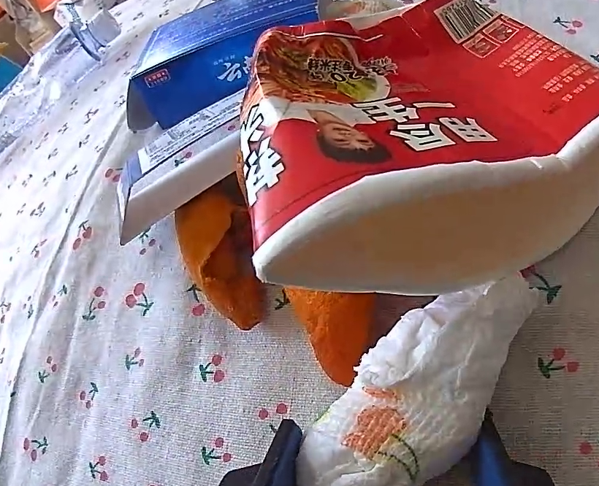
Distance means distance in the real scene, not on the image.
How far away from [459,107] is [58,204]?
24.0 cm

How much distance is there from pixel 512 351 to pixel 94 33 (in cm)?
39.1

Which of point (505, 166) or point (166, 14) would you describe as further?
point (166, 14)

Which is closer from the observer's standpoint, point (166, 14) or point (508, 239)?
point (508, 239)

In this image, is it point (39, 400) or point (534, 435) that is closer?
point (534, 435)

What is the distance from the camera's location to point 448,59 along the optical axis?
142mm

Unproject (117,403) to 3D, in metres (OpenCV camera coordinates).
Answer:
(-0.077, 0.061, 0.166)

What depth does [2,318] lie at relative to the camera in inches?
9.09

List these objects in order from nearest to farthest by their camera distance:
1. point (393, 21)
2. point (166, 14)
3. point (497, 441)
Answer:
point (497, 441) < point (393, 21) < point (166, 14)

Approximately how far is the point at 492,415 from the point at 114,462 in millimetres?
141

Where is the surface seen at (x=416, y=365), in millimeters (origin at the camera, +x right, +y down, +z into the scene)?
(28, 30, 104)

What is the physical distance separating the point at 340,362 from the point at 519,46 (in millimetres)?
126

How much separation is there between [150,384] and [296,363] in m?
0.063

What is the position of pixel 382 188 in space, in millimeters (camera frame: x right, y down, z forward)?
(15, -10, 84)

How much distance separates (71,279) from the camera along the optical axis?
21.3cm

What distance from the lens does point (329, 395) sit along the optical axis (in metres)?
0.134

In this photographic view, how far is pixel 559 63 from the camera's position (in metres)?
0.128

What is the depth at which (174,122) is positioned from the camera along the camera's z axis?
244mm

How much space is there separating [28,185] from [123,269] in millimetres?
170

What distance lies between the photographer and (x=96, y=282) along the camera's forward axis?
0.676 ft

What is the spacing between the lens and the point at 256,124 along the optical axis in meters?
0.105

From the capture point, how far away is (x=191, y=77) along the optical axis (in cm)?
22.3

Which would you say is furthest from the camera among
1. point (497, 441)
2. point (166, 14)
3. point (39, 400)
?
point (166, 14)
